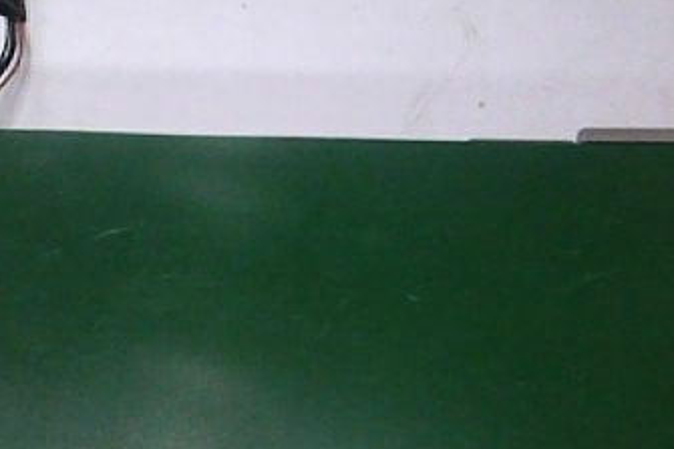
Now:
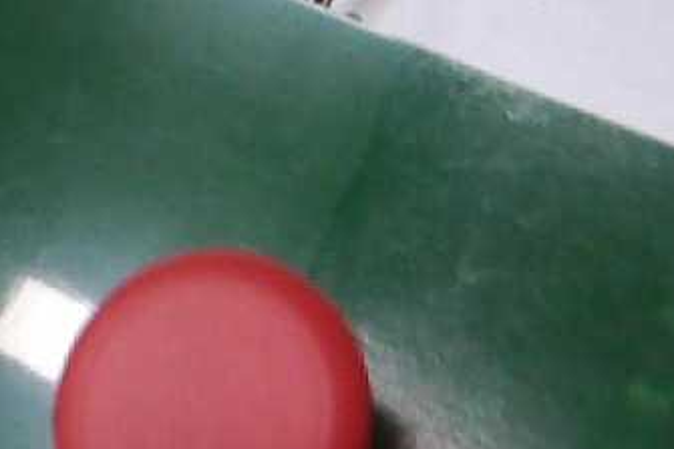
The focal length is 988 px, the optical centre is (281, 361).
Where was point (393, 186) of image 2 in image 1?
out of view
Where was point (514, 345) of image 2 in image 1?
[86, 263]
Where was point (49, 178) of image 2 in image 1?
out of view
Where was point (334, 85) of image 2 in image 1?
out of view
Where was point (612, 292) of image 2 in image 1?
[131, 217]
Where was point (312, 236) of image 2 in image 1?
out of view
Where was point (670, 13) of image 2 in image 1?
[182, 79]
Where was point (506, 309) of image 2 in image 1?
[76, 246]
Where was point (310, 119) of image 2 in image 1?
out of view
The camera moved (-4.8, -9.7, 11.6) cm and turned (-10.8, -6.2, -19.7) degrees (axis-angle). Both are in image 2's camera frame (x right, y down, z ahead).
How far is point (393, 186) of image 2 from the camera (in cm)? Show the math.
Same point in image 1: out of view, so can't triangulate
Depth by eye ≈ 19.4 cm
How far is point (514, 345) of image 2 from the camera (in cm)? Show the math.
Same point in image 1: (86, 263)
Lens distortion: small
Corrected for the turn = (86, 263) rotated by (10.8, 6.2, 19.7) degrees = (265, 31)
Disparity in y = 31 - 345 = -314 px
Pixels from centre = 31 - 361 = -330 px
Depth = (focal length × move down - pixels from centre × move ahead) / disparity = (988 × (-9.7) - (-330) × 11.6) / (-314) = (-9583.6 - (-3828)) / (-314) = -5755.6 / (-314) = 18.3 cm
